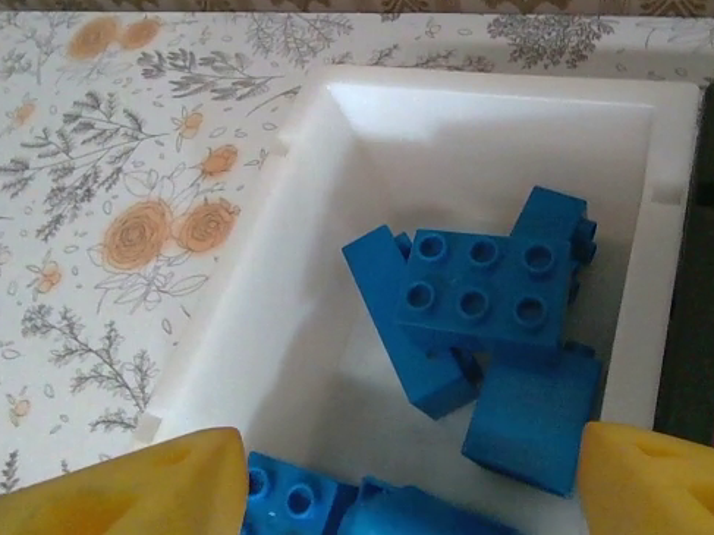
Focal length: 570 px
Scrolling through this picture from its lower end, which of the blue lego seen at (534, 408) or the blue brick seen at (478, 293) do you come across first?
The blue lego
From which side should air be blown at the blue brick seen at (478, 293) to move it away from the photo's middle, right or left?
Left
